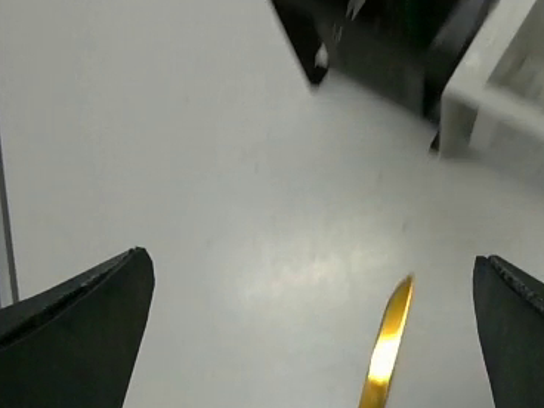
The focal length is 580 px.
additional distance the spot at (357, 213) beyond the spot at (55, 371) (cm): 30.1
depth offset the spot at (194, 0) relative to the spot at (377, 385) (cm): 9.4
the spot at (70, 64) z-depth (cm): 49.1
